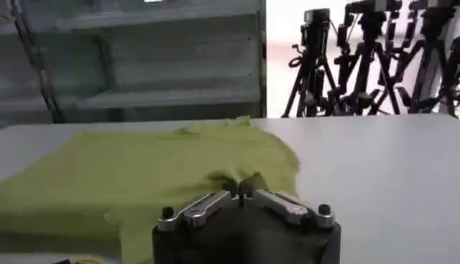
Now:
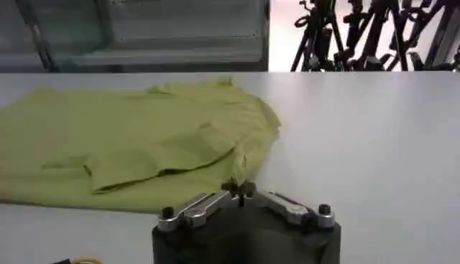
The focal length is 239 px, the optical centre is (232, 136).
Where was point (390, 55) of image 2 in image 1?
[379, 90]
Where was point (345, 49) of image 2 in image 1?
[337, 86]
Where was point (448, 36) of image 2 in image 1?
[429, 74]
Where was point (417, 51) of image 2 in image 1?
[403, 85]
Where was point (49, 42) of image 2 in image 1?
[56, 88]
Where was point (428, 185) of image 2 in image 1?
[443, 238]
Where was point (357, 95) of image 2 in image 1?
[359, 140]
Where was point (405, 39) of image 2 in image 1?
[391, 75]
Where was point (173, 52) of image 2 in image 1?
[175, 93]
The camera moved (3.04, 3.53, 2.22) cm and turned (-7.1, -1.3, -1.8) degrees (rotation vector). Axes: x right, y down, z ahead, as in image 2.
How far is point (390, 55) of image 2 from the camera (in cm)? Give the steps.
In image 1: (379, 90)
Lens distortion: small
Corrected for the turn = (379, 90) rotated by (7.1, 1.3, 1.8) degrees = (393, 62)
Shift in y = 62 - 55 = 7 px, too small to triangulate
Depth ~ 119.2 cm
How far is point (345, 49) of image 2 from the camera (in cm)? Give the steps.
In image 1: (337, 86)
Lens distortion: small
Corrected for the turn = (337, 86) rotated by (7.1, 1.3, 1.8) degrees = (349, 57)
Shift in y = 57 - 49 = 8 px, too small to triangulate
Depth ~ 110.1 cm
